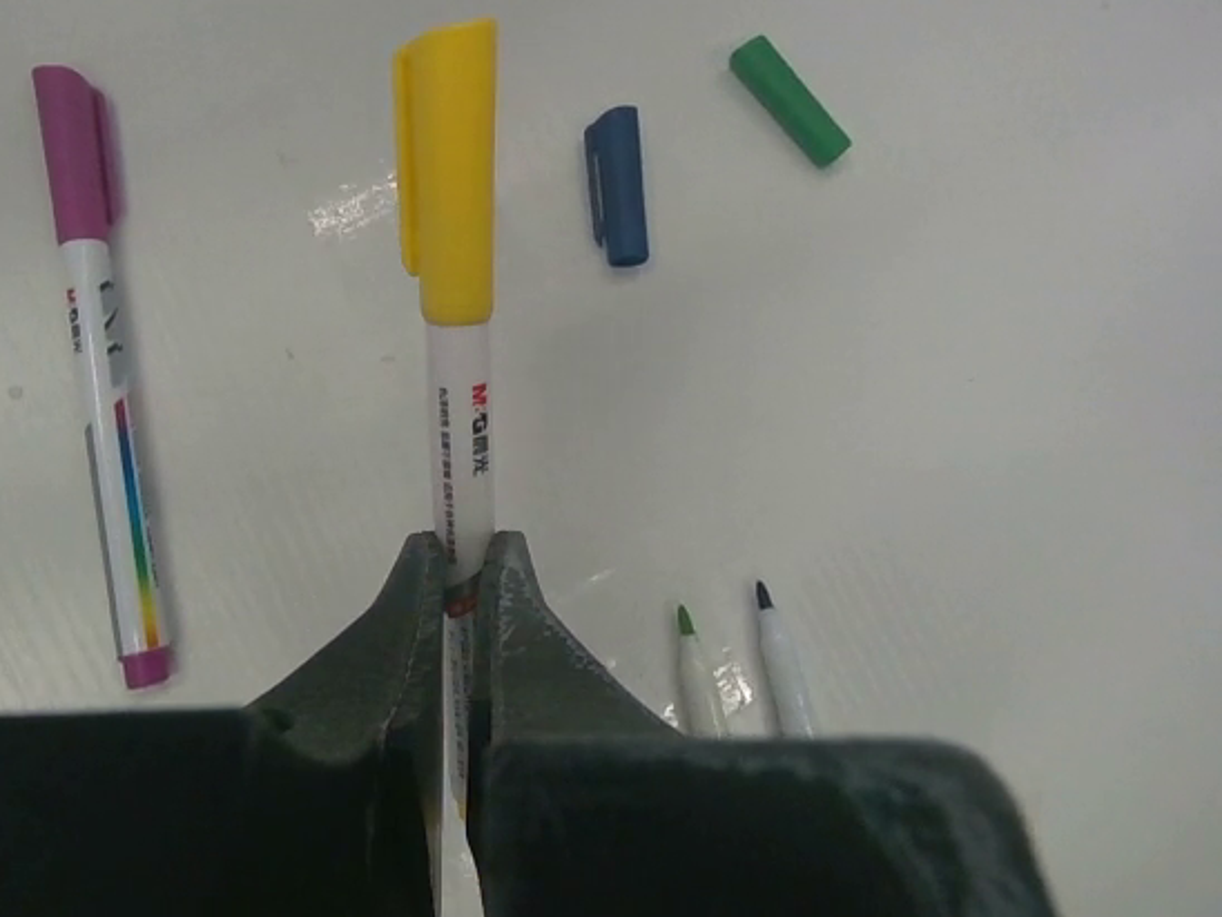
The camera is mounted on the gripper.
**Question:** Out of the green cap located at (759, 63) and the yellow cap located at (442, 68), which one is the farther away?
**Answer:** The farther one is the green cap.

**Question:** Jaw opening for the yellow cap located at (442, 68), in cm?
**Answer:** About 1.4 cm, judging by the image.

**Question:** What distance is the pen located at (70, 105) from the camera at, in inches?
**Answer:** 7.7 in.

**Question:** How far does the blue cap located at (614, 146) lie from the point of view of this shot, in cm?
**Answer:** It's 22.7 cm away.

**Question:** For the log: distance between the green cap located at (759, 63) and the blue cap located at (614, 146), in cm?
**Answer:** That's roughly 5.3 cm.

